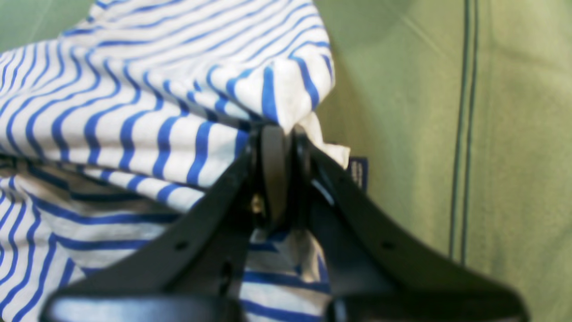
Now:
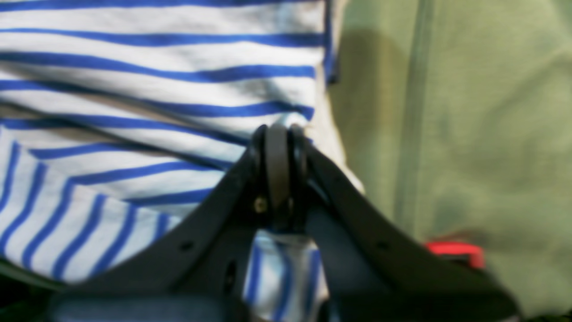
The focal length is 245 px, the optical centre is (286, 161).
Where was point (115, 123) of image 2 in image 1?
hidden
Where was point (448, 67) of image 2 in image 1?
[501, 182]
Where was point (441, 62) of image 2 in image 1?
[491, 177]
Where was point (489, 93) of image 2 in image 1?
[559, 212]
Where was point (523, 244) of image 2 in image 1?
out of view
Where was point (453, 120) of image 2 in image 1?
[515, 246]
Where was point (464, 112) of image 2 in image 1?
[527, 236]
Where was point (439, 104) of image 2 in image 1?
[494, 227]
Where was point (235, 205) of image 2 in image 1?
on the gripper
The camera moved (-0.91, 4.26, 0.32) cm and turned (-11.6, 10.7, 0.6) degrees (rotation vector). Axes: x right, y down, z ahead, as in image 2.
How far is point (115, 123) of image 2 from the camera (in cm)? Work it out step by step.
In image 1: hidden, so can't triangulate
Estimated depth ≈ 12.3 cm
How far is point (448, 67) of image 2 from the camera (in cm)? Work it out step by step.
In image 1: (501, 182)
Lens distortion: small
With the camera's turn undone = (501, 182) rotated by (11.6, -10.7, -0.6) degrees = (431, 131)
Parallax in y = 131 - 67 = 64 px
Pixels from centre = 131 - 161 = -30 px
Depth = (focal length * move down - pixels from centre * move ahead) / parallax = (245 * 4.26 - (-30) * 0.32) / 64 = (1043.7 - (-9.6)) / 64 = 1053.3 / 64 = 16.5 cm
